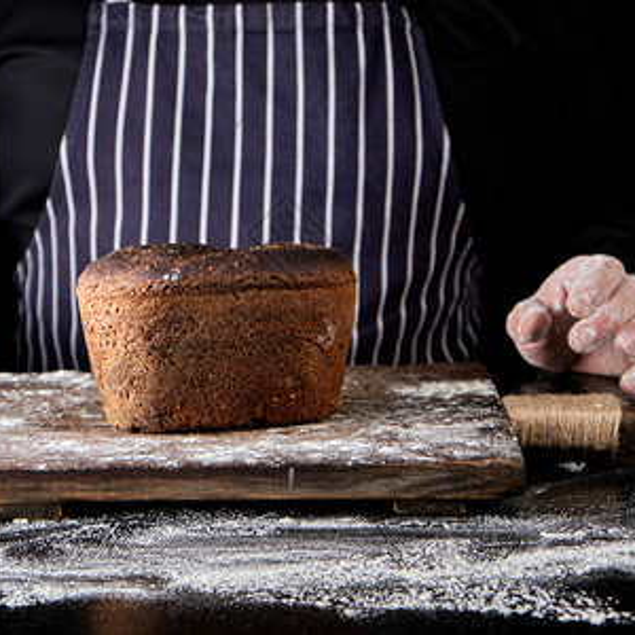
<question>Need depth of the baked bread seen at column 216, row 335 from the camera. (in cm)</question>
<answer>about 114.5 cm</answer>
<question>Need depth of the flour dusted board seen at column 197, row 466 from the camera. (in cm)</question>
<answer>about 106.7 cm</answer>
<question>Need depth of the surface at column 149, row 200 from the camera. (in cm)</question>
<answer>about 150.1 cm</answer>
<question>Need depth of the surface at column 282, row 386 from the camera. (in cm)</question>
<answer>about 115.9 cm</answer>
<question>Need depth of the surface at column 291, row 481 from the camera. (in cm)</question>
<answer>about 106.4 cm</answer>
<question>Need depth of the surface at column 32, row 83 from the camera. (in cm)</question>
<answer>about 156.1 cm</answer>
